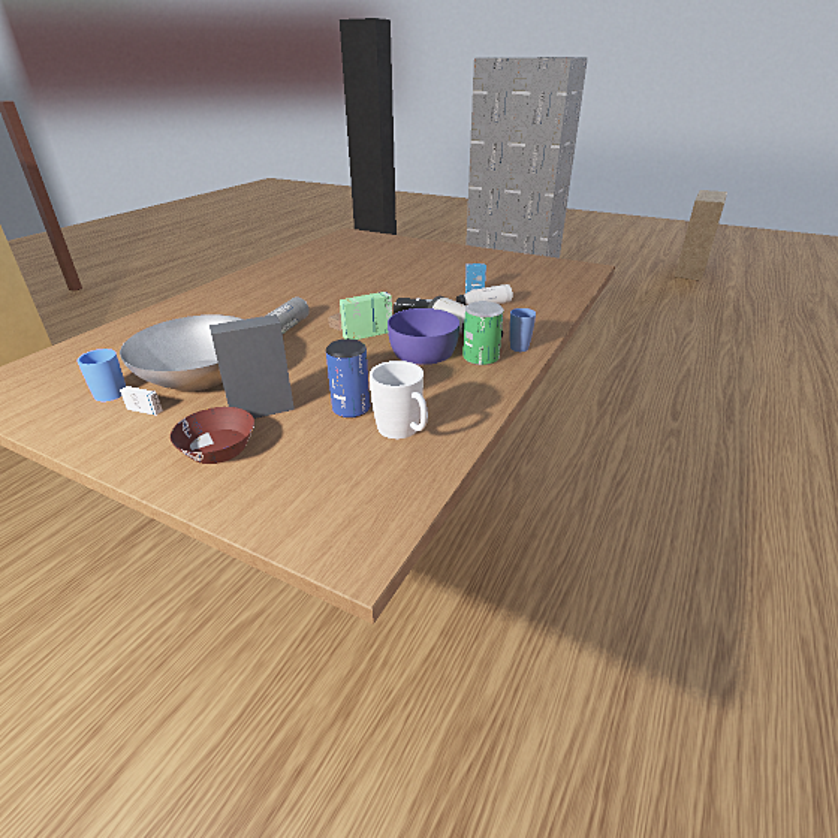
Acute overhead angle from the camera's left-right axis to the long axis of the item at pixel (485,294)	22 degrees
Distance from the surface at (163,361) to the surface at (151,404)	17.0 cm
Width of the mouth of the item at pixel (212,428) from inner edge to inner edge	12.3 cm
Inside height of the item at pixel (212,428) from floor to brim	3.3 cm
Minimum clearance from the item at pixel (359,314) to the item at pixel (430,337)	4.4 cm
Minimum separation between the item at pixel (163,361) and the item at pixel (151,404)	1.8 cm
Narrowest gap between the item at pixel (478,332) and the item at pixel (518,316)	3.4 cm
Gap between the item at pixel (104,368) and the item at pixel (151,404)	4.3 cm
